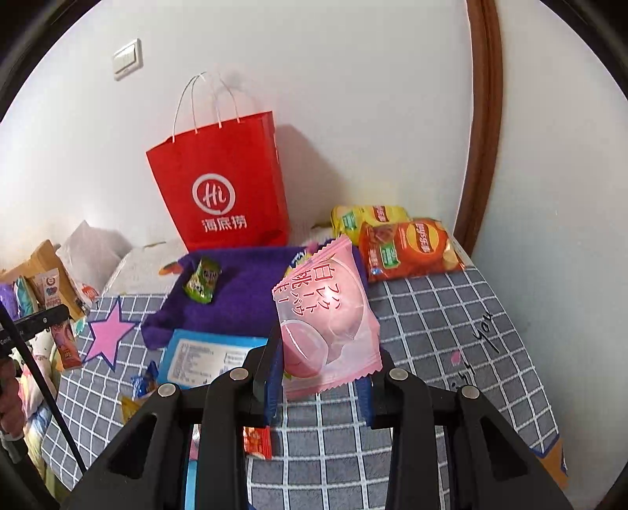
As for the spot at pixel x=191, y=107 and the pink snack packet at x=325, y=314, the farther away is the spot at pixel x=191, y=107.
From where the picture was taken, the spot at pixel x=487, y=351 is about 11.2 inches away.
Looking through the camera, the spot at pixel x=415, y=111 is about 16.3 inches away.
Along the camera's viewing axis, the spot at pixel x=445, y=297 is 14.7 inches out.
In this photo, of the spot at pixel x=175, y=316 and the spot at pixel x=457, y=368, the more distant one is the spot at pixel x=175, y=316.
